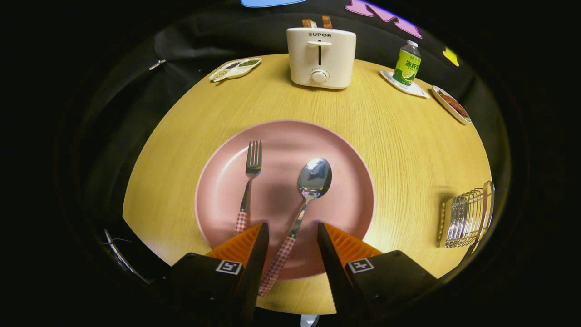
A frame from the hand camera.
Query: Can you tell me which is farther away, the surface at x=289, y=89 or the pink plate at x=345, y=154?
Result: surface at x=289, y=89
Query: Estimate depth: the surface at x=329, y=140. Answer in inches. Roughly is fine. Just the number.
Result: 7
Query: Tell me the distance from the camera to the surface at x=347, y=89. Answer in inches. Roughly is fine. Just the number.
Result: 11
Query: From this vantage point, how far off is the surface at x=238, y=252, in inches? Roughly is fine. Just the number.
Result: 3
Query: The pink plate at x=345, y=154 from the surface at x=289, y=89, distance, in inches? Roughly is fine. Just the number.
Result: 9
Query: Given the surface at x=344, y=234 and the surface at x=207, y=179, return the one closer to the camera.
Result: surface at x=344, y=234
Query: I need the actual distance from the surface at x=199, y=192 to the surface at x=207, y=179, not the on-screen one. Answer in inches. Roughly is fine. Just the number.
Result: 1
